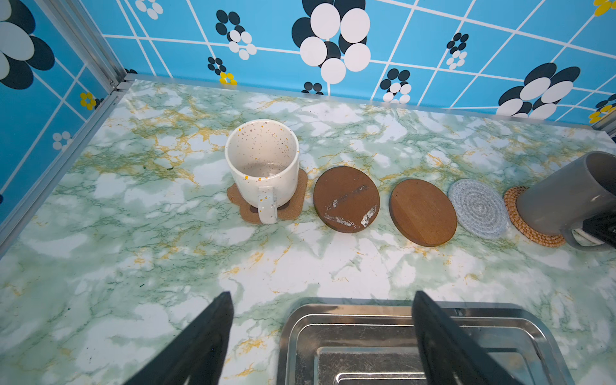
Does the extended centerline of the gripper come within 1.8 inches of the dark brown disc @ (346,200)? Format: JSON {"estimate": false}
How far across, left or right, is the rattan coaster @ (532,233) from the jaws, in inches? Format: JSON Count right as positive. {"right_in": 13.9}
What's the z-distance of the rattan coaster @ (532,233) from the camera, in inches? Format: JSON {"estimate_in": 14.2}
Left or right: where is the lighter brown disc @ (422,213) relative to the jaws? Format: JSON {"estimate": "right"}
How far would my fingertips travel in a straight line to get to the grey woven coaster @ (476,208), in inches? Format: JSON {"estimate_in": 15.1}
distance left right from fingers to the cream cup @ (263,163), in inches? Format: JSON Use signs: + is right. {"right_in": -3.5}
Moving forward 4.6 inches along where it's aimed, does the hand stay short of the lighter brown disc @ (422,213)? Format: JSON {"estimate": true}
